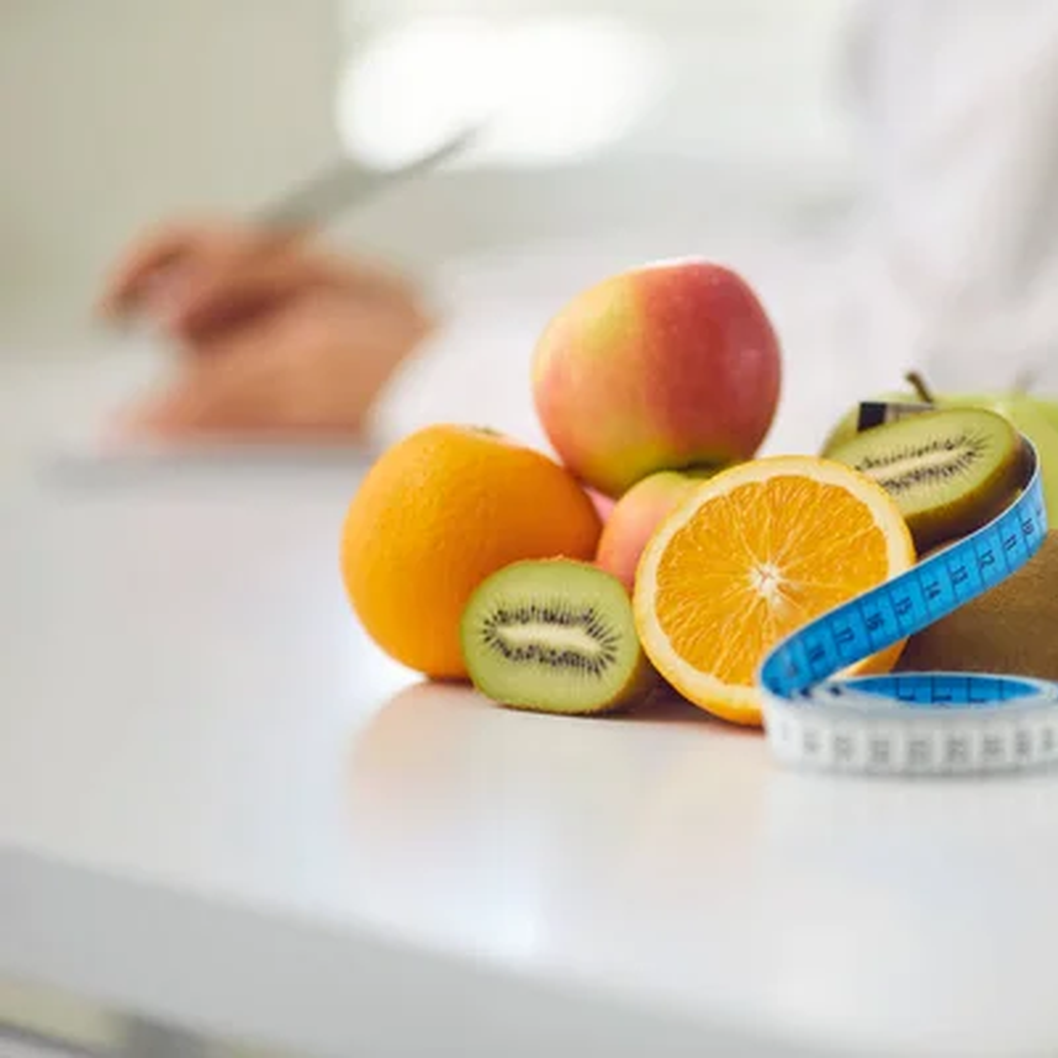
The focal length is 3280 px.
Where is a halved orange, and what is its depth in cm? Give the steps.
Pixel: (760, 572)
Edges: (651, 659), (879, 485)
Apparent size = √((879 − 651)² + (659 − 485)²) = 287 px
Physical size ≈ 7.6 cm
Depth = focal length × physical size ÷ apparent size = 3280 × 7.6 ÷ 287 = 86.9 cm
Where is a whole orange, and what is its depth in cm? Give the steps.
Pixel: (450, 535)
Edges: (358, 614), (548, 458)
Apparent size = √((548 − 358)² + (614 − 458)²) = 246 px
Physical size ≈ 7.0 cm
Depth = focal length × physical size ÷ apparent size = 3280 × 7.0 ÷ 246 = 93.3 cm
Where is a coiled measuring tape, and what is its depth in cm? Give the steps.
Pixel: (919, 696)
Edges: (776, 757), (1046, 535)
Apparent size = √((1046 − 776)² + (757 − 535)²) = 350 px
Physical size ≈ 9.0 cm
Depth = focal length × physical size ÷ apparent size = 3280 × 9.0 ÷ 350 = 84.3 cm
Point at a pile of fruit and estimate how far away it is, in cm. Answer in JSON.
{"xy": [715, 522], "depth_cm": 87.4}
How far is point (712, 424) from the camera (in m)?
0.953
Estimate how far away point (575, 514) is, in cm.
94.5
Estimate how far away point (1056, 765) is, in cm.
82.7
